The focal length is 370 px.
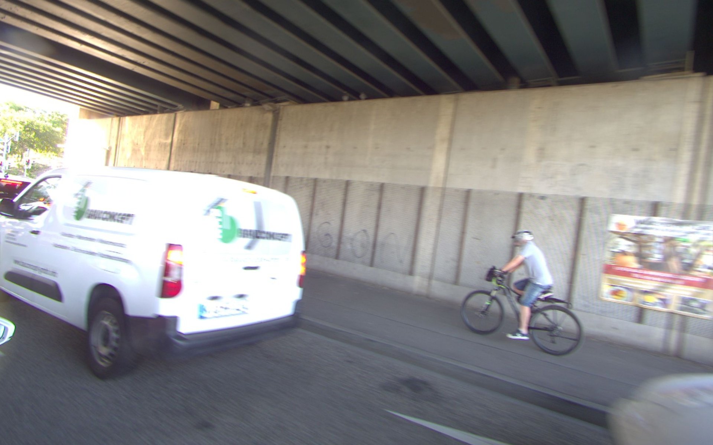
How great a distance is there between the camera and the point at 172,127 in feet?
46.0

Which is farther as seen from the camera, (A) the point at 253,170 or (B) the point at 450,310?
(A) the point at 253,170

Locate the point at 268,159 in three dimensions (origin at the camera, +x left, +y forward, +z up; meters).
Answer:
(2.73, 11.19, 2.14)

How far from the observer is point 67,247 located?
350 cm

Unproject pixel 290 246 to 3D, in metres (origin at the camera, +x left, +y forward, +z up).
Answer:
(0.73, 3.96, -0.14)

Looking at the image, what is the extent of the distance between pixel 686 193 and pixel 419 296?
16.5ft

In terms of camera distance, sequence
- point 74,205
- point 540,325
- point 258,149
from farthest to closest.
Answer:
point 258,149, point 540,325, point 74,205

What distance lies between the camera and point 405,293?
8479 mm

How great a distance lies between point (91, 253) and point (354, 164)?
22.6ft

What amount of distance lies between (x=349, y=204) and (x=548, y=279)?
5.34m

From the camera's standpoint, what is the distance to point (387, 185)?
8944 millimetres

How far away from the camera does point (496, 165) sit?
7627 millimetres

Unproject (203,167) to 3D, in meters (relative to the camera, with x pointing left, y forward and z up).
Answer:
(5.41, 12.82, 2.20)

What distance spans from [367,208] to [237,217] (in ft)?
19.7

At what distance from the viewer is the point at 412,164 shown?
861 cm

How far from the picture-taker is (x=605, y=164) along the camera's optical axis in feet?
21.7

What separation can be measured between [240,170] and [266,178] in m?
1.26

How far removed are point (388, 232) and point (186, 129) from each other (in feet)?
30.2

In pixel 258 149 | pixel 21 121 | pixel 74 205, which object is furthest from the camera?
pixel 21 121

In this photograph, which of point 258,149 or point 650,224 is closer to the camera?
point 650,224

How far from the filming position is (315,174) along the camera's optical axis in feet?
33.3

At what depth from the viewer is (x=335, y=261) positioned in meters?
9.59

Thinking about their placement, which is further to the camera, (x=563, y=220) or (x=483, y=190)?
(x=483, y=190)
